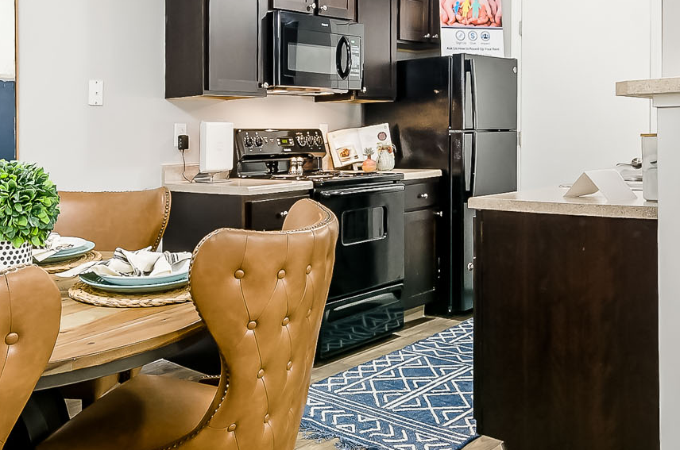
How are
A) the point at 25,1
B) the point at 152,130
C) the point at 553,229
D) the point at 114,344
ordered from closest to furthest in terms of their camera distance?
the point at 114,344, the point at 553,229, the point at 25,1, the point at 152,130

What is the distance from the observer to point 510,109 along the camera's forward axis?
16.6 ft

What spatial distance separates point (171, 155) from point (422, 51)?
2272 millimetres

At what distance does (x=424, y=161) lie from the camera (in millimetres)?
4789

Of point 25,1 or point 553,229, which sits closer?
point 553,229

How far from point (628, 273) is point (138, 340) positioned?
155 centimetres

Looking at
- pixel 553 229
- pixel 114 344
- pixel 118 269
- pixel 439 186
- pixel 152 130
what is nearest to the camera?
pixel 114 344

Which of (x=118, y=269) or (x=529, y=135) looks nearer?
(x=118, y=269)

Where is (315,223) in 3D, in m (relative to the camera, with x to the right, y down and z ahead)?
(-0.07, -0.01, 1.74)

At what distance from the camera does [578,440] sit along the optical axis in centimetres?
246

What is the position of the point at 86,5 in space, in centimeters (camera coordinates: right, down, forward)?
(-127, -111, 323)

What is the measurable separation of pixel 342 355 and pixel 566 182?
7.08 ft

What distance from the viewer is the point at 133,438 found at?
1575 millimetres

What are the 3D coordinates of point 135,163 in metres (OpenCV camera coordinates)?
(-1.10, -0.33, 3.57)

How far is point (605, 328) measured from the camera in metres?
2.34

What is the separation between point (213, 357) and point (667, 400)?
5.07 feet

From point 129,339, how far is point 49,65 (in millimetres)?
2264

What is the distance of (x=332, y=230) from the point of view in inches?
65.0

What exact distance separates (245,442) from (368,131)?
11.6 ft

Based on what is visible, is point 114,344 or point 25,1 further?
point 25,1

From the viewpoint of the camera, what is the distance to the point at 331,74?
421cm

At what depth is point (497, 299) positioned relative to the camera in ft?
8.43

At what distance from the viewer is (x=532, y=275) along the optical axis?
2.47 metres
